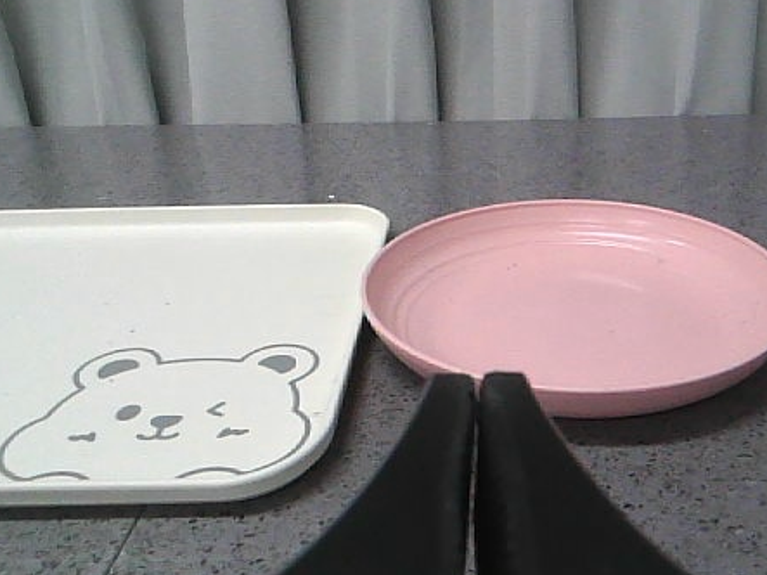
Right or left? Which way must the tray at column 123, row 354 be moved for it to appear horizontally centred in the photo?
right
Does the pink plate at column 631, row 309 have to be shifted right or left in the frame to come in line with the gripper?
left
